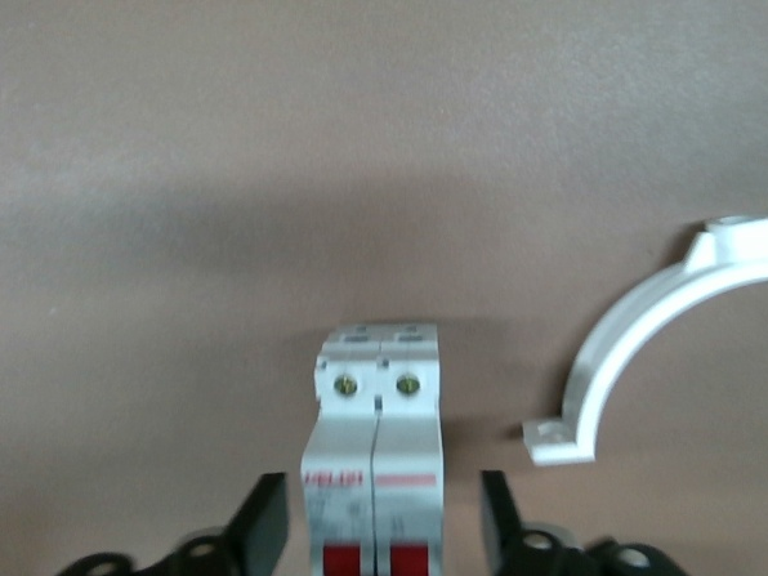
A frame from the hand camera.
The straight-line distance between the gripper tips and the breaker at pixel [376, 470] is 4.3 cm.
